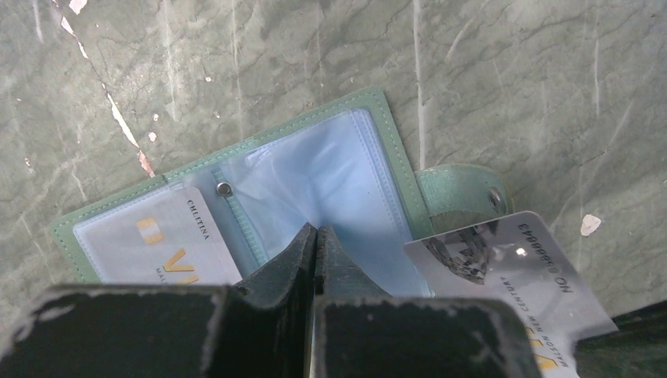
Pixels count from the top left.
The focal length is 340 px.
Farther one, the spot at pixel (77, 336) or the spot at pixel (508, 16)?
=> The spot at pixel (508, 16).
What depth does the camera see the silver credit card @ (511, 268) at, in m?
=> 0.105m.
If I drew a straight line from the card holder @ (338, 157) to the silver credit card @ (511, 268), how long would it be, in m?
=> 0.079m.
What distance separates the card holder @ (338, 157) from the camera, in m?
=> 0.149m.
